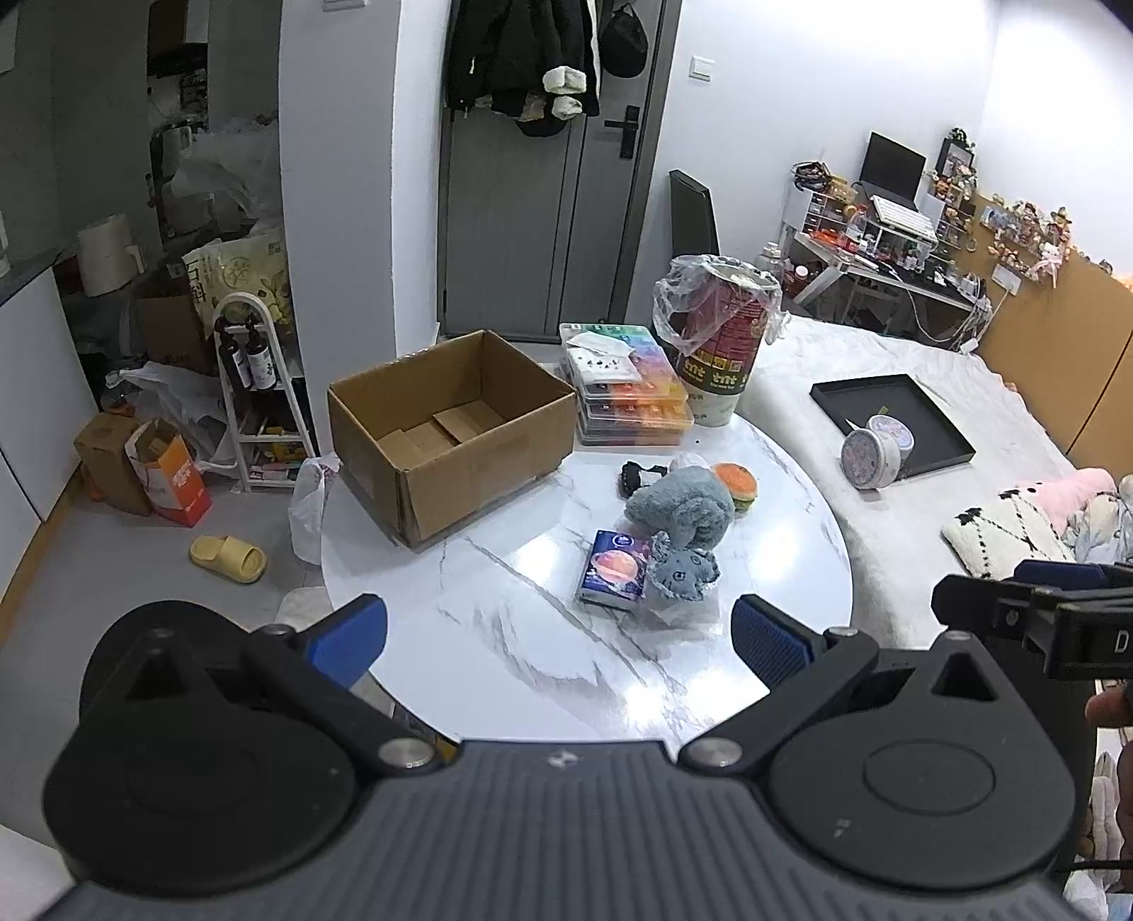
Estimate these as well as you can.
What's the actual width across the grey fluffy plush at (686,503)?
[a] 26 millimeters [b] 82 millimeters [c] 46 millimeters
[b]
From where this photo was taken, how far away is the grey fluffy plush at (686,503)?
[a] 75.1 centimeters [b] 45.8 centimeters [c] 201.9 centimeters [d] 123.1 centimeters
[b]
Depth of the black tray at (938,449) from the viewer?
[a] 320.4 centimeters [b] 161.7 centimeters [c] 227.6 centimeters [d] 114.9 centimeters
[d]
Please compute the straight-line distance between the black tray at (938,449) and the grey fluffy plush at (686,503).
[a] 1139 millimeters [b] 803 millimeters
[a]
